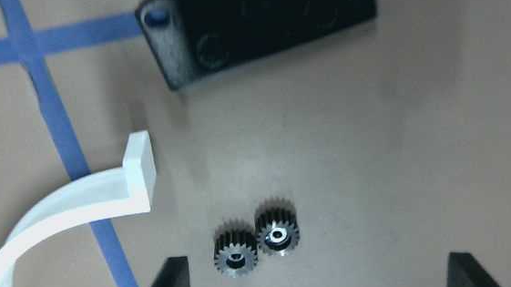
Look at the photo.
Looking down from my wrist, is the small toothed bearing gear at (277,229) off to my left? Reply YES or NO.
YES
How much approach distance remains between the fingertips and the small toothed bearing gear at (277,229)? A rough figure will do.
4 centimeters
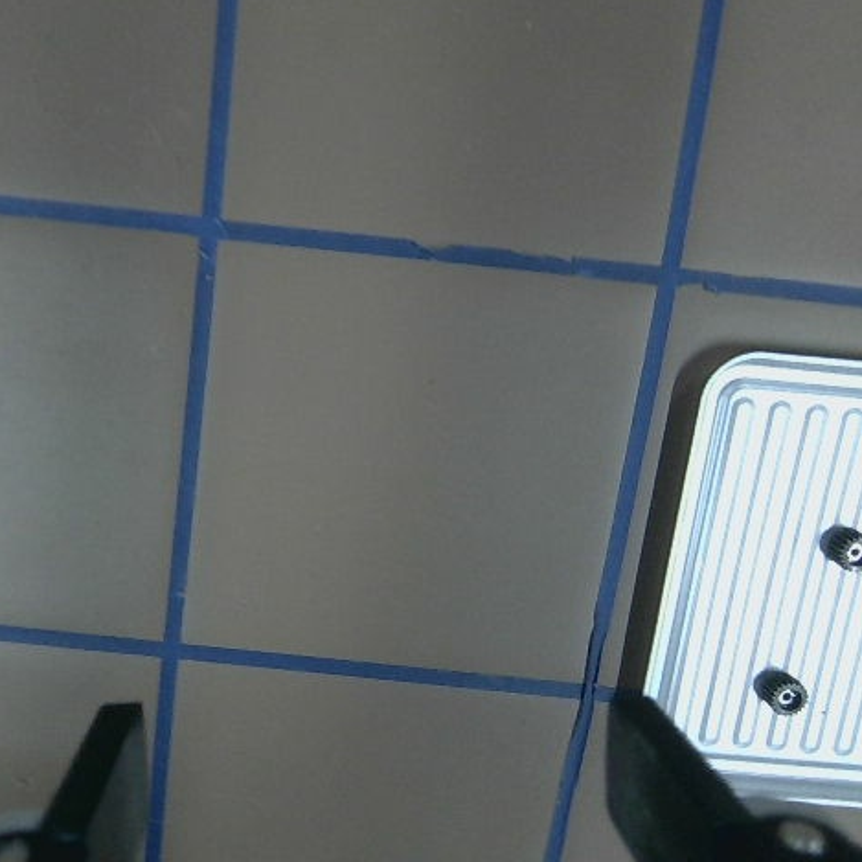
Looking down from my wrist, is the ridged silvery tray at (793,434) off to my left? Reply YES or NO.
NO
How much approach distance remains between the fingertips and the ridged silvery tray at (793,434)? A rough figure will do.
30 centimeters
